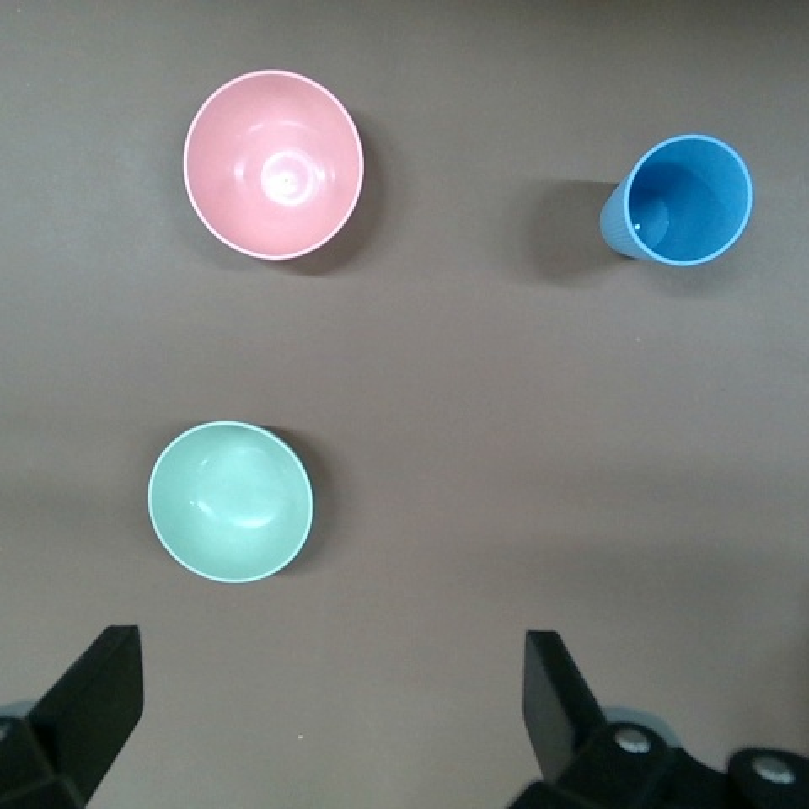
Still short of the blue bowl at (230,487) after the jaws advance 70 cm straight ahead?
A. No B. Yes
A. No
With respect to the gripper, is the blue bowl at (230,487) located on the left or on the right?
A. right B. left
B. left
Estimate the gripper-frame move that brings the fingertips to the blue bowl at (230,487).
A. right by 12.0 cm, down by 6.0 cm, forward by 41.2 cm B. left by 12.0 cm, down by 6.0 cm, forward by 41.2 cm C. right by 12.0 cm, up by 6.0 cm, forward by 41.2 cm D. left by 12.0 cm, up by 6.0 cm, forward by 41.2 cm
B. left by 12.0 cm, down by 6.0 cm, forward by 41.2 cm
